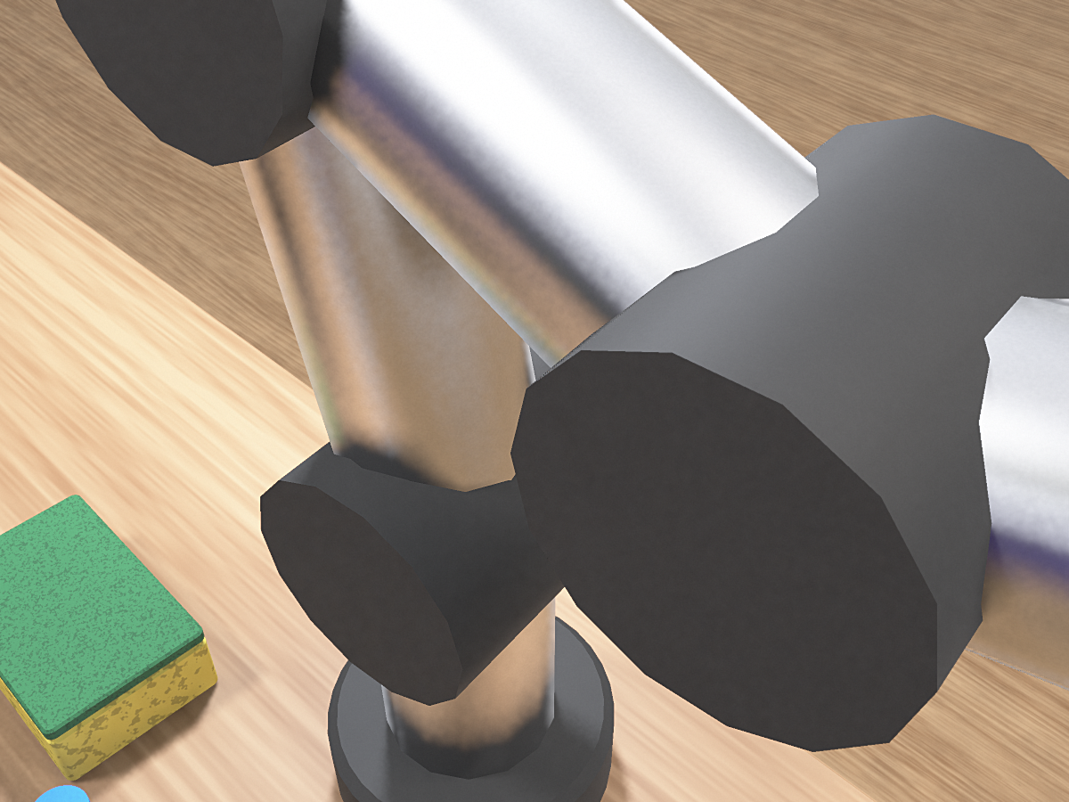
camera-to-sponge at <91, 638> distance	45.8 cm.
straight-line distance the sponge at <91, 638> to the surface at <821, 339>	37.0 cm.
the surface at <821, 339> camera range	17.3 cm.
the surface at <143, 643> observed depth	45.6 cm.
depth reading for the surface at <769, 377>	16.7 cm.
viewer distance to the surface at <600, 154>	20.5 cm.
